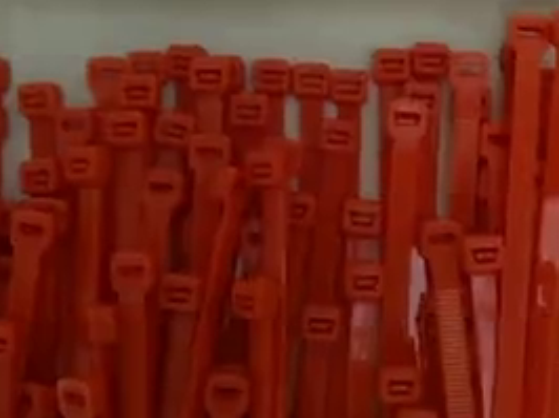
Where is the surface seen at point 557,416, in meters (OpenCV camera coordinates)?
(0.063, 0.046, 0.185)

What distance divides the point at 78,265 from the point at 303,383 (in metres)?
0.057

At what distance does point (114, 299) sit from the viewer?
19.0 cm

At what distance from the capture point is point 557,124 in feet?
0.602

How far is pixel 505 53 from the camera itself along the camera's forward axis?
191 mm

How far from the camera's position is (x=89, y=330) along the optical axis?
18.5cm

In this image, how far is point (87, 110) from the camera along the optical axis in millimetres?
196

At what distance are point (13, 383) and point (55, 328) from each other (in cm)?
1.4

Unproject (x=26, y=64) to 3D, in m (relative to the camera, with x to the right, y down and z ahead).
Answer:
(-0.061, -0.036, 0.201)

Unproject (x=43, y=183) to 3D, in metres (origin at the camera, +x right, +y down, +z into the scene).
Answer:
(-0.054, -0.006, 0.194)

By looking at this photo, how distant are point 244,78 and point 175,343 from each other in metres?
0.064

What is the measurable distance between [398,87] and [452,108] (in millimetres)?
14

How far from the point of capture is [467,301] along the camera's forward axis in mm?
187

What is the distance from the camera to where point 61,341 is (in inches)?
7.46

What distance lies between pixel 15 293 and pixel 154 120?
0.049 metres

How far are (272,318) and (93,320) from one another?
0.127 ft

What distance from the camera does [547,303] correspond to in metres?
0.183

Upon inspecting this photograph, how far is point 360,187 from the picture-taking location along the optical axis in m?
0.195
